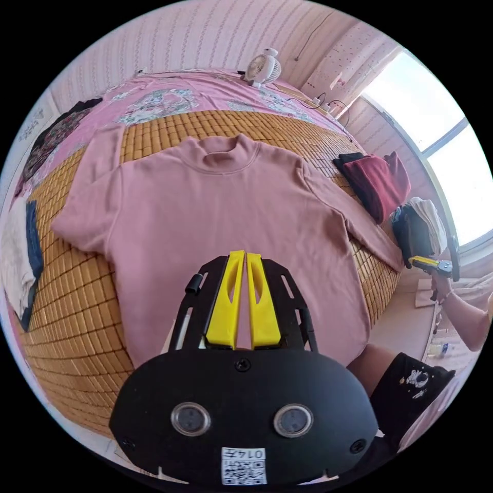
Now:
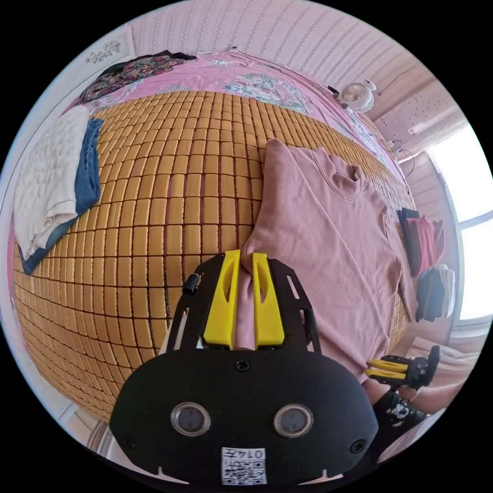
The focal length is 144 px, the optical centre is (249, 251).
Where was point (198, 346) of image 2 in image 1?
on the gripper
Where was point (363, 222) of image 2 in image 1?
[262, 187]
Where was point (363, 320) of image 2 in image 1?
hidden
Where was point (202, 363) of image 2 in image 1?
on the gripper
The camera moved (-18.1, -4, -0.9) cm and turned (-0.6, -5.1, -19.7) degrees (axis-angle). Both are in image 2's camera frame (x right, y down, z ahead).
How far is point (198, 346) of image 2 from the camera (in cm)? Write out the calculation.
Same point in image 1: it moves with the camera, so can't triangulate
Depth ≈ 5.5 cm
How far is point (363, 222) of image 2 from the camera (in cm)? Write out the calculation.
Same point in image 1: (262, 187)
Lens distortion: too large to triangulate
Depth ≈ 27.6 cm
